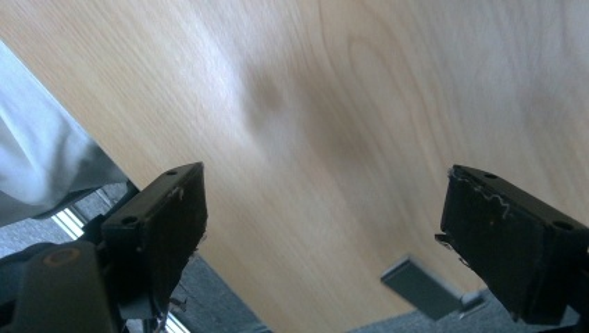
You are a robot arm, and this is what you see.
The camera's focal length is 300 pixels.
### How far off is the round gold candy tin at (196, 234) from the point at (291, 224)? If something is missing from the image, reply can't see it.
can't see it

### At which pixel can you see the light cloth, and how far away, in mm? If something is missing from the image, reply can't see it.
(35, 167), 209 mm

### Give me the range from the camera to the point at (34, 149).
200 mm

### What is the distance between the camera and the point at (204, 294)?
782 mm

